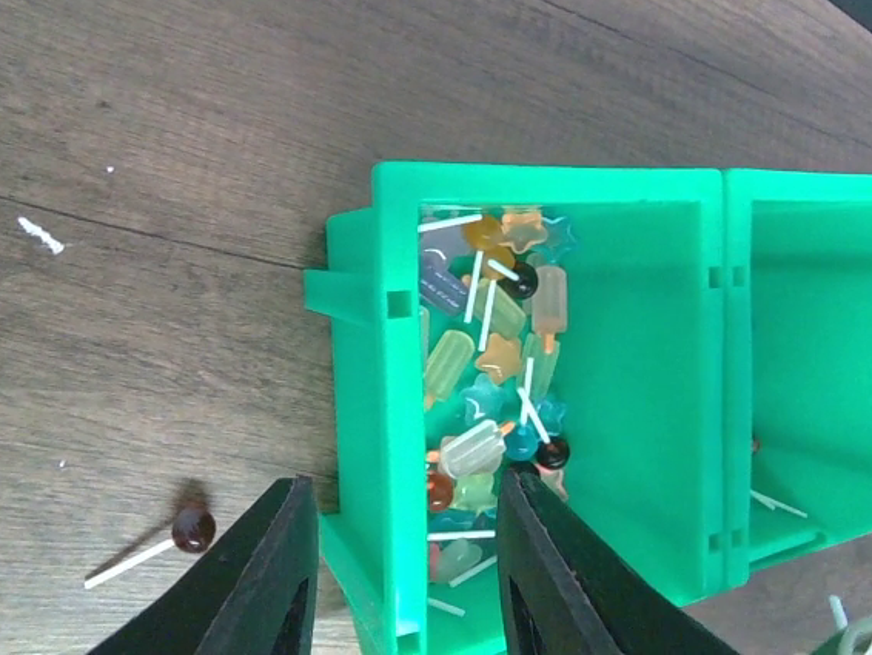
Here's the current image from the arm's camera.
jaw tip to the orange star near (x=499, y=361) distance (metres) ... 0.158
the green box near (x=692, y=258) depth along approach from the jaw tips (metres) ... 0.111
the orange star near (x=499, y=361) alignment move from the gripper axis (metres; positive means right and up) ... (0.038, -0.059)
